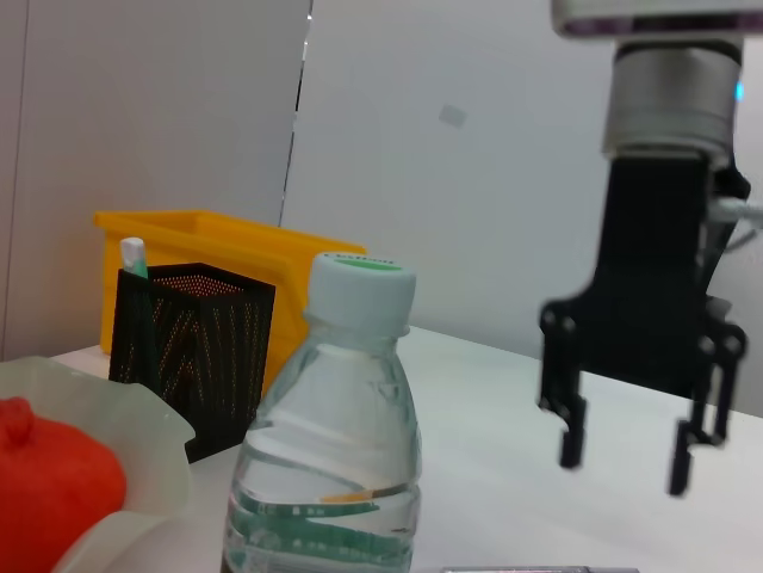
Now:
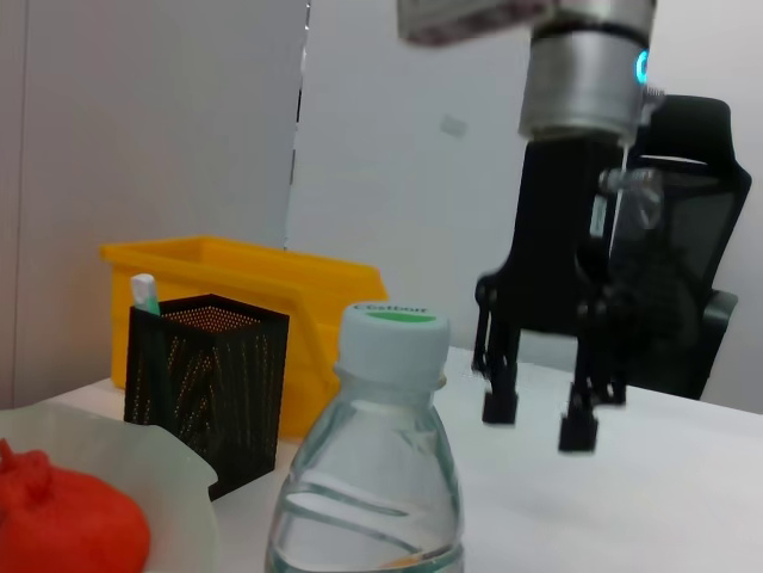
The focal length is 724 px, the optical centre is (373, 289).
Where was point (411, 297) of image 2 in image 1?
hidden
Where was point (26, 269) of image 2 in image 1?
[20, 231]
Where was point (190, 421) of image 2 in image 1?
[173, 384]
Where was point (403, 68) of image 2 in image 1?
[404, 55]
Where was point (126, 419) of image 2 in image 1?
[110, 378]
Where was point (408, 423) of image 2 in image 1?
[371, 368]
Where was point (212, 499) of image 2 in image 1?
[190, 461]
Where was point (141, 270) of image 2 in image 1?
[132, 235]
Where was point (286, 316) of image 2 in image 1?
[272, 287]
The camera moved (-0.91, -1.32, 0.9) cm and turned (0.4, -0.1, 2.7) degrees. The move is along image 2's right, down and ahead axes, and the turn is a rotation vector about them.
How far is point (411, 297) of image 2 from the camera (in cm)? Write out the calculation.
Same point in image 1: hidden, so can't triangulate
Estimated depth ≈ 91.2 cm
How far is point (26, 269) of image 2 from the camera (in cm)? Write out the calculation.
Same point in image 1: (20, 231)
Lens distortion: small
With the camera's turn undone = (20, 231) rotated by (-0.4, 0.1, -2.7) degrees = (20, 253)
Disparity in y = 253 - 269 = -16 px
Pixels from centre = 253 - 289 = -36 px
Depth = (focal length · move down - pixels from centre · move ahead) / disparity = (724 · (-1.32) - (-36) · 0.9) / (-16) = (-955.68 - (-32.4)) / (-16) = -923.28 / (-16) = 57.7 cm
